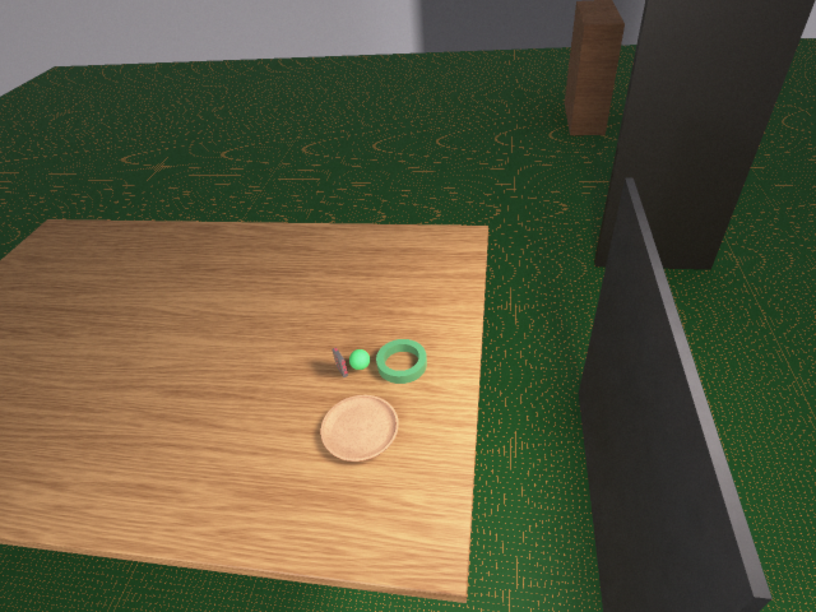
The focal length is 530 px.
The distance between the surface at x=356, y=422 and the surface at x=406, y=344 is 21.0 cm.
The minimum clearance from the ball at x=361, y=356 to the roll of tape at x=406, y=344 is 1.4 cm.
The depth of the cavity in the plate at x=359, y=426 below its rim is 1.1 cm.
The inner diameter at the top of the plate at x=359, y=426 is 14.1 cm.
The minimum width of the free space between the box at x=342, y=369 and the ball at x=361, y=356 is 1.3 cm.
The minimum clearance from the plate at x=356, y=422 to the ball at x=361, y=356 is 6.8 cm.
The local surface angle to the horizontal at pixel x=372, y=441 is 1 degree.
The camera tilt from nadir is 48 degrees.
